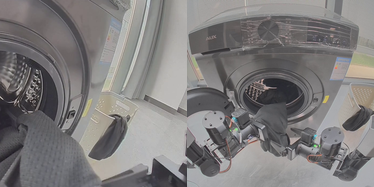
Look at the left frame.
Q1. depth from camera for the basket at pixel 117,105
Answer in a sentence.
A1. The depth of the basket at pixel 117,105 is 107.0 cm.

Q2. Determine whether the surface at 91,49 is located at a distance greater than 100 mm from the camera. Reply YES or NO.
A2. YES

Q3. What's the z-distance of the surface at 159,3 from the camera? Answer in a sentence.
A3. The z-distance from the camera to the surface at 159,3 is 183.2 cm.

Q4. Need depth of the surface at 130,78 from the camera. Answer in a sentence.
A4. Seen from the camera, the surface at 130,78 lies at a depth of 215.8 cm.

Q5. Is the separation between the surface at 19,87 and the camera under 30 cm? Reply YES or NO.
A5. NO

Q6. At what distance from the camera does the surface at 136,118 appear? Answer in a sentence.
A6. The range from the camera to the surface at 136,118 is 170.7 cm.

